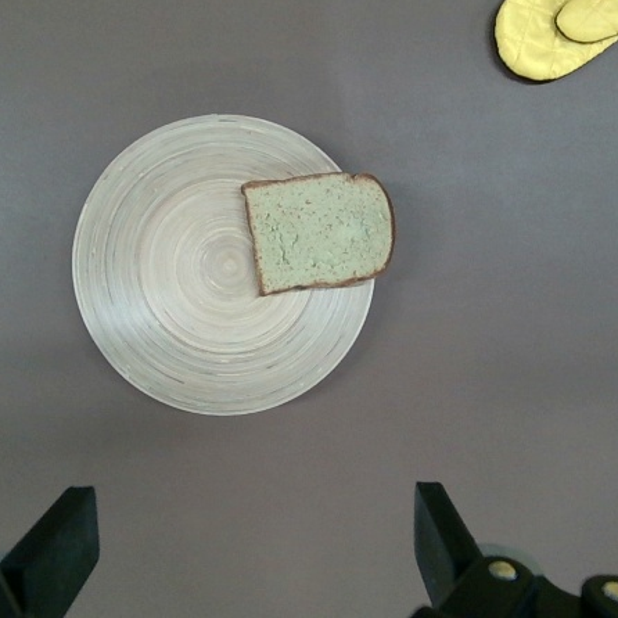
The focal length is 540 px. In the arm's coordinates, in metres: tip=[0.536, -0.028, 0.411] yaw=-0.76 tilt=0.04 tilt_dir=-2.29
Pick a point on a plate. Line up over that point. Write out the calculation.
Plate: at (175, 313)
Spot straight below the gripper: (282, 303)
Error right in the picture ≈ -0.113 m
Error up in the picture ≈ -0.008 m
Picture right, in the arm's axes = (cos(yaw), sin(yaw)) = (cos(-0.76), sin(-0.76)) = (0.725, -0.689)
Picture up, in the arm's axes = (-sin(yaw), cos(yaw)) = (0.689, 0.725)
Move = error right · picture right + error up · picture up = -0.113 · (0.725, -0.689) + (-0.008) · (0.689, 0.725) = (-0.087, 0.072) m
Goal = tip + move = (0.536, -0.028) + (-0.087, 0.072) = (0.449, 0.044) m
Distance to move = √((-0.087)² + 0.072²) = 0.113 m
Lined up before the move (within 0.02 m)? 0.113 ≥ 0.02, so no
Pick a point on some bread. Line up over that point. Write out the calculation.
Bread: at (323, 229)
Spot straight below the gripper: (282, 303)
Error right in the picture ≈ 0.042 m
Error up in the picture ≈ 0.077 m
Picture right, in the arm's axes = (cos(yaw), sin(yaw)) = (cos(-0.76), sin(-0.76)) = (0.725, -0.689)
Picture up, in the arm's axes = (-sin(yaw), cos(yaw)) = (0.689, 0.725)
Move = error right · picture right + error up · picture up = 0.042 · (0.725, -0.689) + 0.077 · (0.689, 0.725) = (0.084, 0.027) m
Goal = tip + move = (0.536, -0.028) + (0.084, 0.027) = (0.620, -0.001) m
Distance to move = √(0.084² + 0.027²) = 0.088 m
Lined up before the move (within 0.02 m)? 0.088 ≥ 0.02, so no
